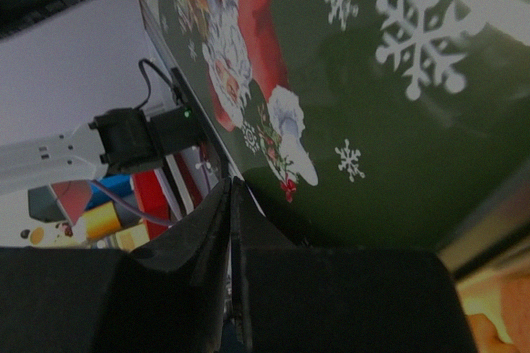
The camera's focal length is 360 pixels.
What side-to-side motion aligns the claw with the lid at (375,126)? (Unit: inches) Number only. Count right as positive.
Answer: 1.1
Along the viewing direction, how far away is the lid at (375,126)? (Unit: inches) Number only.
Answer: 2.5
